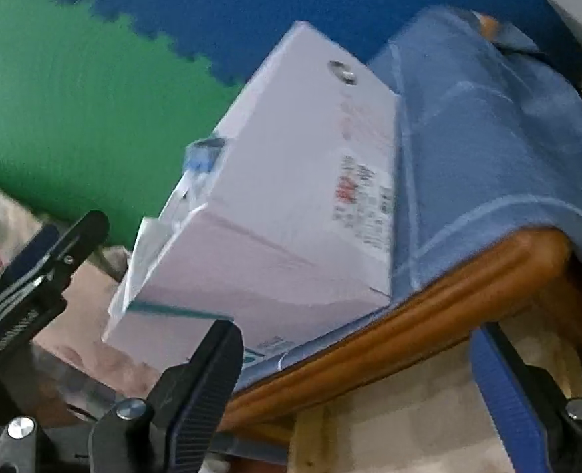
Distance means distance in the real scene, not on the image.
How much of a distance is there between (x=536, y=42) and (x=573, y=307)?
412mm

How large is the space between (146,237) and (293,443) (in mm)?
314

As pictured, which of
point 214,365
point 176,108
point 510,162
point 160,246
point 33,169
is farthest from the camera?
point 33,169

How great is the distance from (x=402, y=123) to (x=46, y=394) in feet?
1.084

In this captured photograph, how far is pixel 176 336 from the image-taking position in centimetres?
30.7

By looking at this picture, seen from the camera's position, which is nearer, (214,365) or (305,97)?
(214,365)

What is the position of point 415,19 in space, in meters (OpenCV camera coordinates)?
(0.144, -0.265, 0.431)

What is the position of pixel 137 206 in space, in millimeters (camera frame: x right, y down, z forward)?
(-352, -63, 888)

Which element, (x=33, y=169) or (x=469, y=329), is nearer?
(x=469, y=329)

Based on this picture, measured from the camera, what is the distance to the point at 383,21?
479 millimetres

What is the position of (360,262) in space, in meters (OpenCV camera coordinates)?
(0.037, 0.014, 0.218)

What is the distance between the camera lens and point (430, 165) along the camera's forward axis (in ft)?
0.815

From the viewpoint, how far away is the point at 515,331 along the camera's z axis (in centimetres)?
36.6

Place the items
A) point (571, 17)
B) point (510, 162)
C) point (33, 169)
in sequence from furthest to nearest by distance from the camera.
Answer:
point (33, 169) → point (571, 17) → point (510, 162)

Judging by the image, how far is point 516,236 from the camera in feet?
0.539

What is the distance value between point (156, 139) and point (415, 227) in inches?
24.23

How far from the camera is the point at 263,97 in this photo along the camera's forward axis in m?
0.243

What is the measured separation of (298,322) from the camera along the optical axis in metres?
0.245

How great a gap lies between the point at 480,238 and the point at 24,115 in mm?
867

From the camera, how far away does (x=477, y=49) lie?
0.314m

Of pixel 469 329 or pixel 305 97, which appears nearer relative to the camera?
pixel 469 329

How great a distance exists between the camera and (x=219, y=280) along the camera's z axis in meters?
0.224

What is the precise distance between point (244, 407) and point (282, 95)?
0.250 meters
